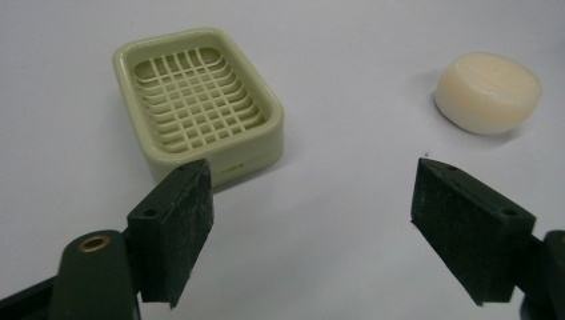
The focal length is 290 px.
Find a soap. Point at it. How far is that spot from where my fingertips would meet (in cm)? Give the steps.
Where the fingertips would meet: at (307, 179), depth ≈ 11.4 cm
Soap: at (488, 92), depth ≈ 20.1 cm
Ahead = object depth − fingertip depth = 20.1 − 11.4 = 8.7 cm
Right of the fingertips ≈ 13.4 cm
Down from the fingertips ≈ -5.5 cm
Distance = √(ahead² + right² + down²) = √(8.7² + 13.4² + (-5.5)²) = 16.9 cm
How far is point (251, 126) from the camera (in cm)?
19.1
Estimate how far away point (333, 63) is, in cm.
26.4
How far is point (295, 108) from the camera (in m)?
0.225
